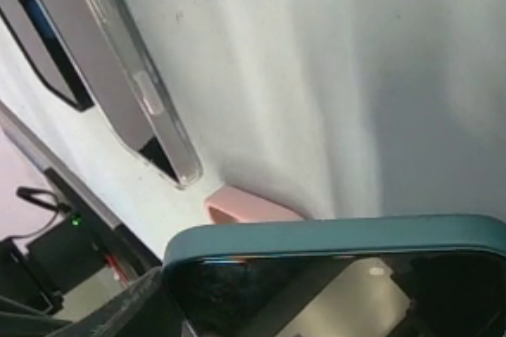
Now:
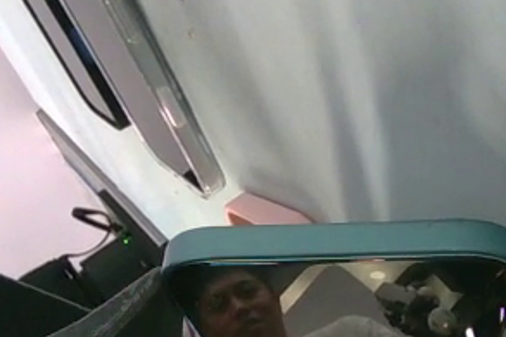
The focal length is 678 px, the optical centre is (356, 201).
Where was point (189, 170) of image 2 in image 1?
[162, 158]
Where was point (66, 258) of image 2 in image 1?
[11, 240]
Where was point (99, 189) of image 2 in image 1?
[44, 167]
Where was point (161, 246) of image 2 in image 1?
[115, 229]
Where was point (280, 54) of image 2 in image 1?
[290, 47]
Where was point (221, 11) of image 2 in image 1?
out of view
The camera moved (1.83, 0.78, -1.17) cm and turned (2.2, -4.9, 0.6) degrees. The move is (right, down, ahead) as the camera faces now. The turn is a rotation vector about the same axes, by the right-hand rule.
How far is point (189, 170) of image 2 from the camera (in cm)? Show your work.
Match in image 1: (162, 158)
Lens distortion: small
Corrected for the turn = (162, 158) rotated by (-2.2, 4.9, -0.6) degrees = (223, 186)
Shift in x = 223 - 189 = 34 px
Pixels from centre = 223 - 356 = -133 px
Depth = (focal length · move right - pixels from centre · move ahead) / shift = (678 · 1.83 - (-133) · (-1.17)) / 34 = (1240.74 - 155.61) / 34 = 1085.13 / 34 = 31.9 cm
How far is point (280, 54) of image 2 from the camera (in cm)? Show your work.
Match in image 1: (290, 47)
Lens distortion: small
Corrected for the turn = (290, 47) rotated by (-2.2, 4.9, -0.6) degrees = (347, 75)
Shift in x = 347 - 280 = 67 px
Pixels from centre = 347 - 356 = -9 px
Depth = (focal length · move right - pixels from centre · move ahead) / shift = (678 · 1.83 - (-9) · (-1.17)) / 67 = (1240.74 - 10.53) / 67 = 1230.21 / 67 = 18.4 cm
